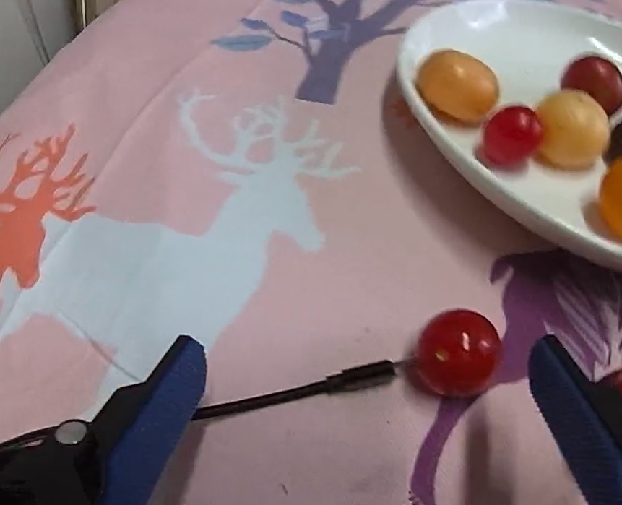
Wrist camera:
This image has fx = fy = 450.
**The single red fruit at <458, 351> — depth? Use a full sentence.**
The distance between the camera and the single red fruit at <458, 351> comes out to 13.0 centimeters.

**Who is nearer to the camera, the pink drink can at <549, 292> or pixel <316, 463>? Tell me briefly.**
I can't see the pink drink can here.

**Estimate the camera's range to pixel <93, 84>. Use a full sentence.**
The estimated depth of pixel <93, 84> from the camera is 25.7 centimeters.

